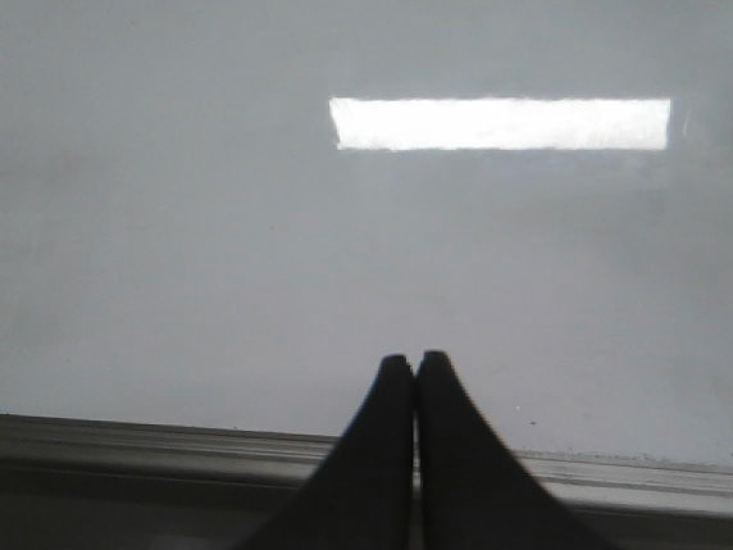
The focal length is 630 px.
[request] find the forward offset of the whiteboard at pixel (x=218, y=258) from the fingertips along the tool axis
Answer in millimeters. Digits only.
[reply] 176
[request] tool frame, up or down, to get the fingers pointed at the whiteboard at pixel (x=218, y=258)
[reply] down
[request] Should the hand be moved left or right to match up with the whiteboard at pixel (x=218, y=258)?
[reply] left
